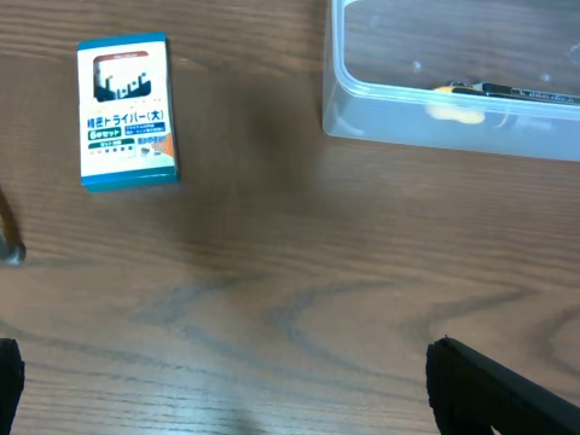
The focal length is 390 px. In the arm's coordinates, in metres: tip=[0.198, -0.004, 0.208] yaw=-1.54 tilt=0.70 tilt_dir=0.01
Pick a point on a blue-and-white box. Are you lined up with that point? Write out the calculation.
Blue-and-white box: pixel (126, 104)
Spot straight below the gripper: (230, 327)
Error right in the picture ≈ -0.089 m
Error up in the picture ≈ 0.179 m
Picture right, in the arm's axes = (cos(yaw), sin(yaw)) = (cos(-1.54), sin(-1.54)) = (0.031, -1.000)
Picture up, in the arm's axes = (-sin(yaw), cos(yaw)) = (1.000, 0.031)
Move = error right * picture right + error up * picture up = -0.089 * (0.031, -1.000) + 0.179 * (1.000, 0.031) = (0.176, 0.095) m
New position = tip + move = (0.198, -0.004) + (0.176, 0.095) = (0.374, 0.091) m
Distance to move = sqrt(0.176^2 + 0.095^2) = 0.200 m
Lined up (within 0.02 m)? 0.200 >= 0.02, so no
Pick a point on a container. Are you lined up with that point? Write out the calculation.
Container: pixel (537, 46)
Spot straight below the gripper: (230, 327)
Error right in the picture ≈ 0.286 m
Error up in the picture ≈ 0.255 m
Picture right, in the arm's axes = (cos(yaw), sin(yaw)) = (cos(-1.54), sin(-1.54)) = (0.031, -1.000)
Picture up, in the arm's axes = (-sin(yaw), cos(yaw)) = (1.000, 0.031)
Move = error right * picture right + error up * picture up = 0.286 * (0.031, -1.000) + 0.255 * (1.000, 0.031) = (0.264, -0.278) m
New position = tip + move = (0.198, -0.004) + (0.264, -0.278) = (0.462, -0.282) m
Distance to move = sqrt(0.264^2 + (-0.278)^2) = 0.383 m
Lined up (within 0.02 m)? 0.383 >= 0.02, so no
